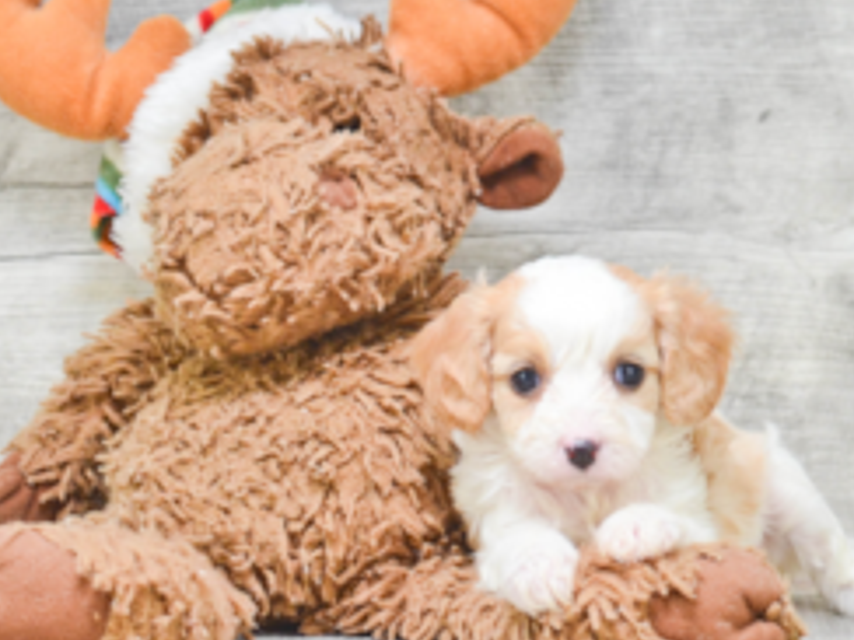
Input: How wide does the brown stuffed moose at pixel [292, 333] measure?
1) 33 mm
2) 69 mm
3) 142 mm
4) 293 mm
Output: 4
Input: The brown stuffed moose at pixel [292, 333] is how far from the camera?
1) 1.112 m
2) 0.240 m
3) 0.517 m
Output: 1
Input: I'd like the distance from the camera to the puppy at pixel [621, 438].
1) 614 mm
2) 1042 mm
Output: 2
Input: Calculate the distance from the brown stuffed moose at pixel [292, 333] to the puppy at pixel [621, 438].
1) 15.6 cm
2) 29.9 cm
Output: 1
